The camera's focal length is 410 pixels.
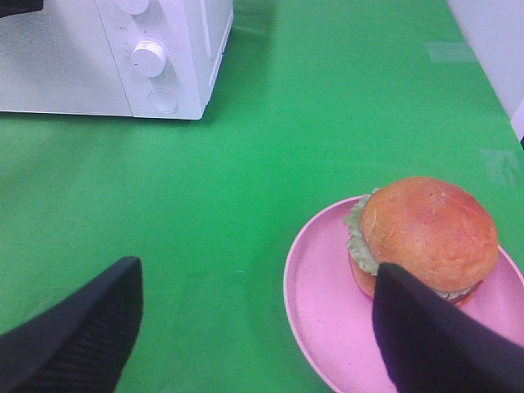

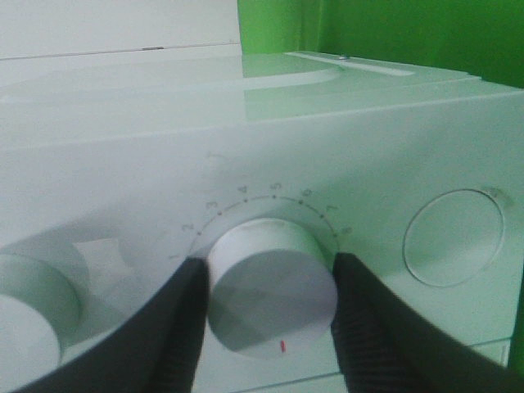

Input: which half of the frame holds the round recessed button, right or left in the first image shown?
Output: left
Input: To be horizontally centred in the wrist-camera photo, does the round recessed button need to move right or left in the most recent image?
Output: left
